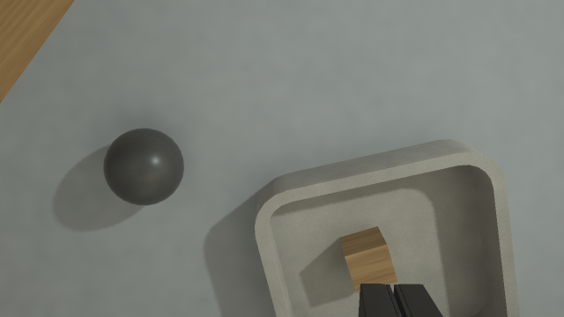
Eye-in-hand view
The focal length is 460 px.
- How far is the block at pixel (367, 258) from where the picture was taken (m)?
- around 0.244 m
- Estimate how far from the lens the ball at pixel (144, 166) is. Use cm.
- around 21.7 cm
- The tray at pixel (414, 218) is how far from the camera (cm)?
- around 26.3 cm
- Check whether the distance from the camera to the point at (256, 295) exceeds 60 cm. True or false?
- false
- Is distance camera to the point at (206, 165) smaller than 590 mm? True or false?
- true
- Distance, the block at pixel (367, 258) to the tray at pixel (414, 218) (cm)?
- around 4.1 cm
